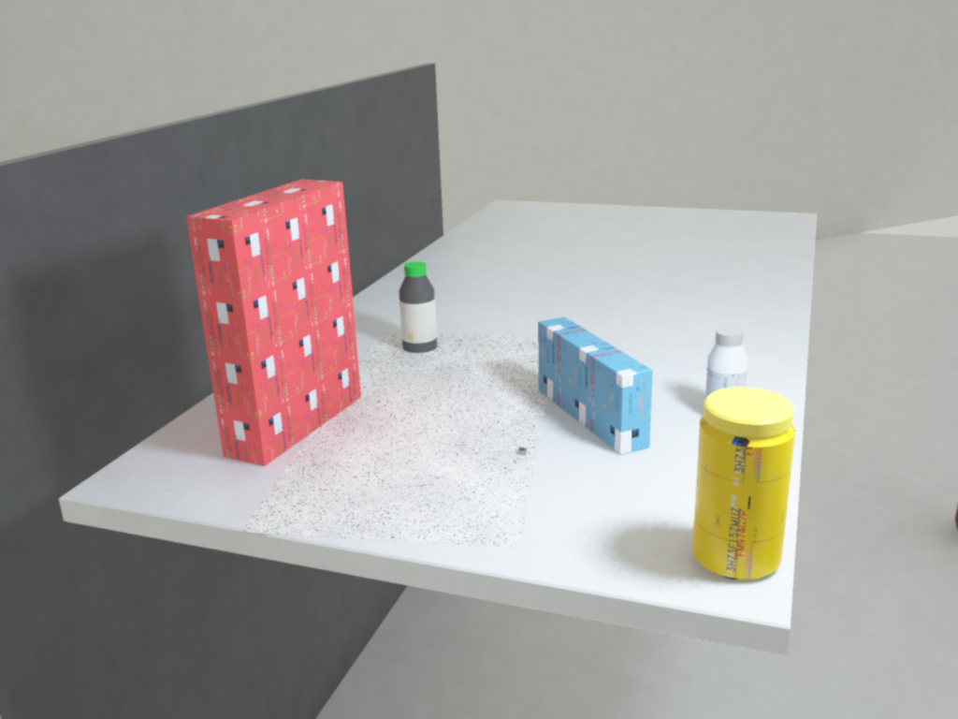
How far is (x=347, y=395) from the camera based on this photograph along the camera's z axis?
113.1 centimetres

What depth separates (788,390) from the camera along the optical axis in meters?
1.139

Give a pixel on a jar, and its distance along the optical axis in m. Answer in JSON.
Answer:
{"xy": [743, 482], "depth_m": 0.746}

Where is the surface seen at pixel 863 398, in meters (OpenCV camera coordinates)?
(1.312, 0.132, 3.179)

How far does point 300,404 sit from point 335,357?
80 millimetres

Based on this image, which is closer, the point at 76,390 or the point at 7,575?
the point at 7,575

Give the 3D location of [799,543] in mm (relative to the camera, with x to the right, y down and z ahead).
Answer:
(820, 470, 2386)

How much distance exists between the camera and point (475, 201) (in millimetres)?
4141

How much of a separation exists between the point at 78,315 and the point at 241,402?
0.312 metres

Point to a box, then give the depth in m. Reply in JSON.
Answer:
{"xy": [596, 384], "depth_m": 1.019}

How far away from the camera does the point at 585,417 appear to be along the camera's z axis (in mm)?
1058

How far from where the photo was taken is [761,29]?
175.74 inches

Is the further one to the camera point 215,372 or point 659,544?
point 215,372

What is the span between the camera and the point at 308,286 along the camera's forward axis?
1028mm

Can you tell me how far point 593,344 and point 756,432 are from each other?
1.106 ft

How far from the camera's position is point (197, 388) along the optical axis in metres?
1.394

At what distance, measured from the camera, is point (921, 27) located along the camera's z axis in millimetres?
4872

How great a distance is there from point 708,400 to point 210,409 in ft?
2.104

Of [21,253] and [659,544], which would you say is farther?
[21,253]
